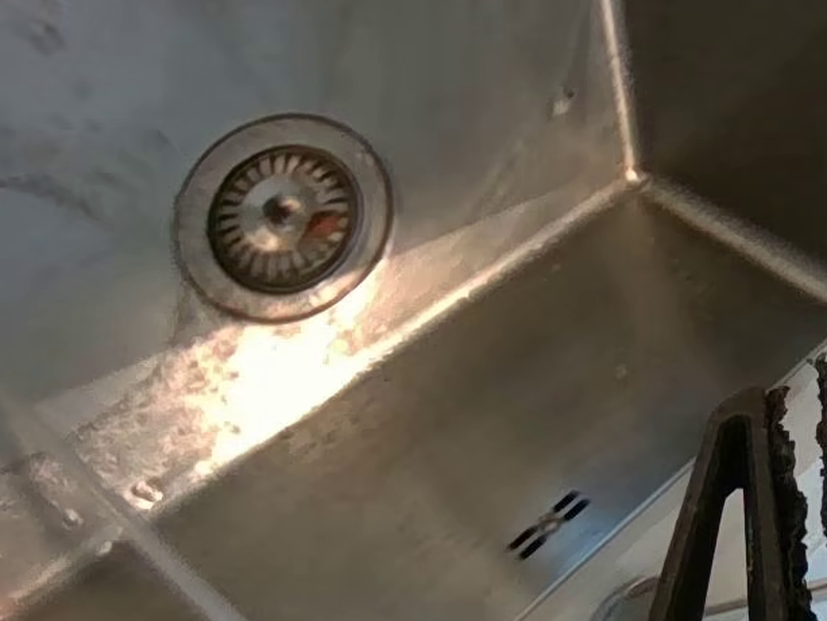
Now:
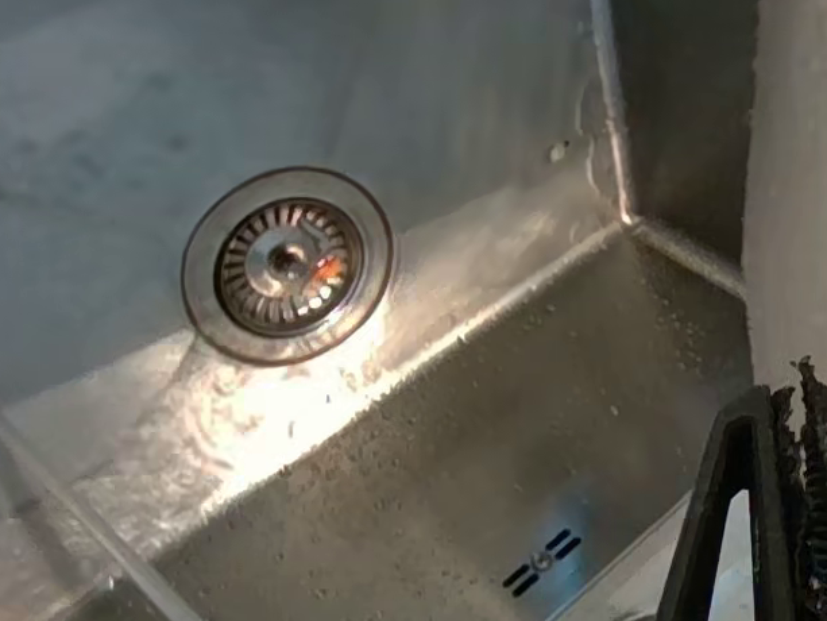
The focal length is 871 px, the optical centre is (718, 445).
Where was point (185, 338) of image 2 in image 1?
[178, 294]
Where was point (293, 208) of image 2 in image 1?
[289, 157]
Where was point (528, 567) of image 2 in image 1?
[534, 529]
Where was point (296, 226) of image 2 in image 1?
[292, 176]
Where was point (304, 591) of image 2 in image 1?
[305, 555]
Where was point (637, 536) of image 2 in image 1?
[646, 497]
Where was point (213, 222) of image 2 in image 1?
[205, 170]
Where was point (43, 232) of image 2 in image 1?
[27, 177]
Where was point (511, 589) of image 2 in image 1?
[518, 552]
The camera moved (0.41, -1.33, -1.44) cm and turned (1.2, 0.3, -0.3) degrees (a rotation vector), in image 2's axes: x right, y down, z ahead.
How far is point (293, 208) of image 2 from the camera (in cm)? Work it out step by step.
Same point in image 1: (289, 157)
Lens distortion: small
With the camera's turn undone = (289, 157) rotated by (-1.2, -0.3, 0.3) degrees = (288, 174)
Parallax in y = 174 - 208 = -34 px
Pixels from centre = 174 - 445 = -271 px
Depth = (focal length * move down - pixels from centre * move ahead) / parallax = (871 * (-1.33) - (-271) * (-1.44)) / (-34) = (-1158.43 - 390.24) / (-34) = -1548.67 / (-34) = 45.5 cm
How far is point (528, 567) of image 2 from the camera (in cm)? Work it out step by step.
Same point in image 1: (534, 529)
Lens distortion: small
With the camera's turn undone = (534, 529) rotated by (-1.2, -0.3, 0.3) degrees = (528, 547)
Parallax in y = 547 - 567 = -20 px
Pixels from centre = 547 - 445 = 102 px
Depth = (focal length * move down - pixels from centre * move ahead) / parallax = (871 * (-1.33) - 102 * (-1.44)) / (-20) = (-1158.43 - (-146.88)) / (-20) = -1011.55 / (-20) = 50.6 cm
